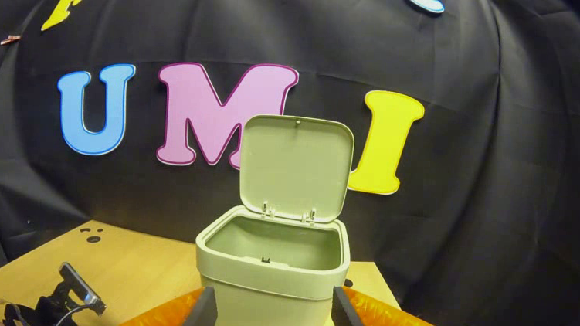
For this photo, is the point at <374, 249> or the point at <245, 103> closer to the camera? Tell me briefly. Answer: Closer: the point at <245, 103>
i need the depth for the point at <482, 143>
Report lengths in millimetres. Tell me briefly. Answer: 589 mm.
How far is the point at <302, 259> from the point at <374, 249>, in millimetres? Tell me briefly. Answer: My estimate is 351 mm.
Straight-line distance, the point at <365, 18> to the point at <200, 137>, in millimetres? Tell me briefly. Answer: The distance is about 549 mm.
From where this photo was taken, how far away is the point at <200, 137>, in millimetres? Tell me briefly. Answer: That's 586 mm.
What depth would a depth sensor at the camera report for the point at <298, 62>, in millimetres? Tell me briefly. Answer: Approximately 539 mm.
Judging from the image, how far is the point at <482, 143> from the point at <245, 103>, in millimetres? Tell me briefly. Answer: I get 700 mm.
